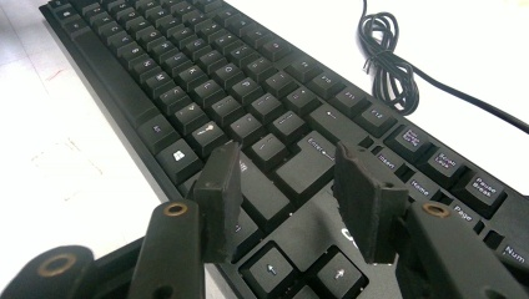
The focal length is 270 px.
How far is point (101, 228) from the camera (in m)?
0.138
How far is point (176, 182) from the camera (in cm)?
13.4
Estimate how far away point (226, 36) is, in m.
0.196
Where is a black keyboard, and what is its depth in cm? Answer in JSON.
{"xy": [202, 84], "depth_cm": 16.9}
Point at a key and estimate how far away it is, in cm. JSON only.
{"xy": [303, 175], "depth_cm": 13.1}
